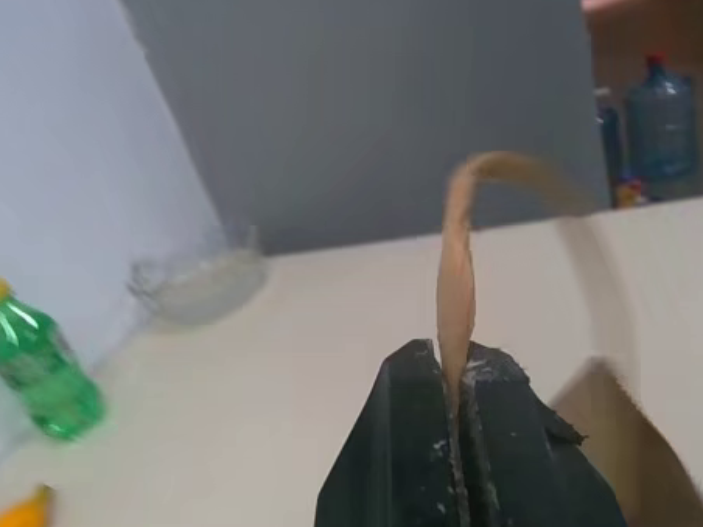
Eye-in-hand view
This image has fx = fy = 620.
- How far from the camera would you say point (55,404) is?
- I'd estimate 57.5cm.
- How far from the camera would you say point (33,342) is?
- I'd estimate 55.6cm.
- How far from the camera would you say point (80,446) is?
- I'd estimate 57.3cm.
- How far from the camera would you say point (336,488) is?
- I'd estimate 6.4cm.
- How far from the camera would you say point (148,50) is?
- I'd estimate 83.2cm.
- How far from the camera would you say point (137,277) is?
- I'd estimate 76.7cm.
